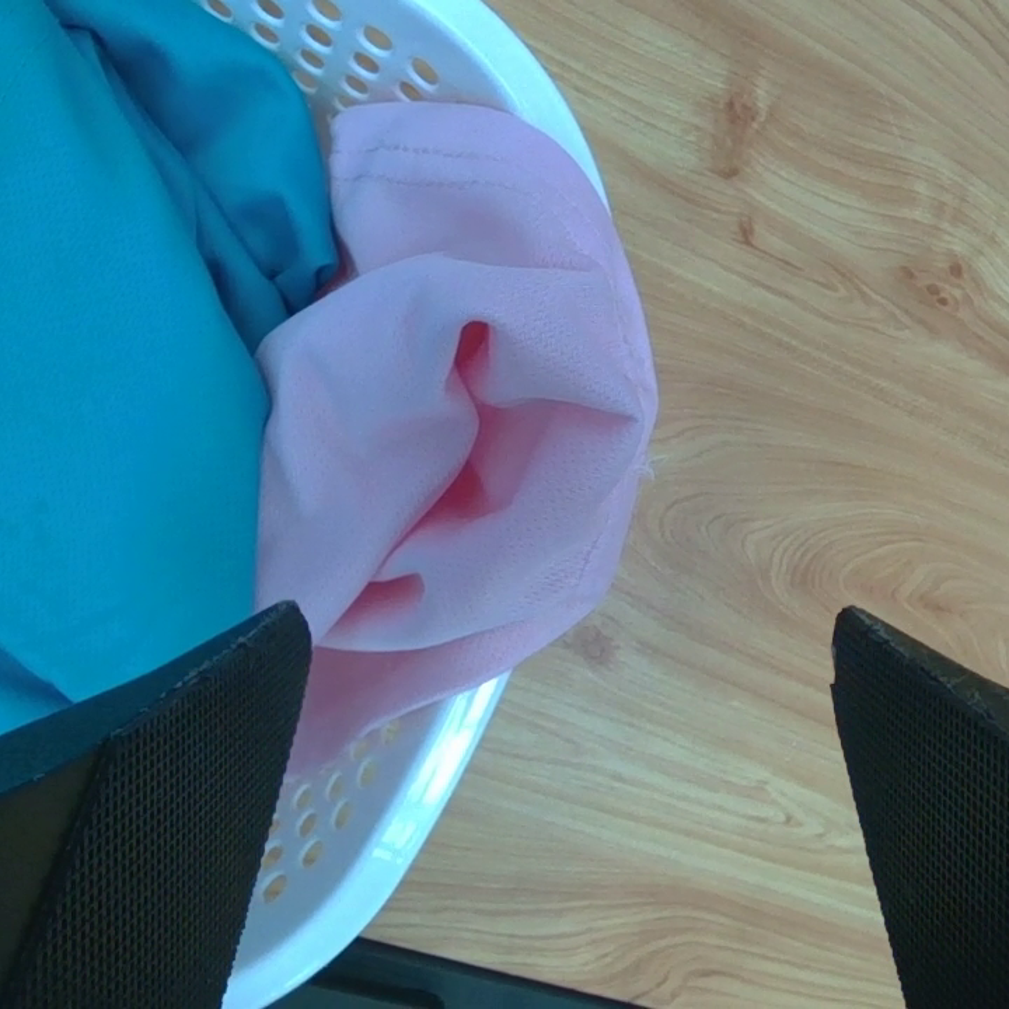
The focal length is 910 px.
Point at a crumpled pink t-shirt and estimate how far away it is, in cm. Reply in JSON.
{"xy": [464, 442], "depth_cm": 17.8}
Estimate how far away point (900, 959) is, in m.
0.118
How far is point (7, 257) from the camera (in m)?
0.176
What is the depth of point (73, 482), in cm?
18.4
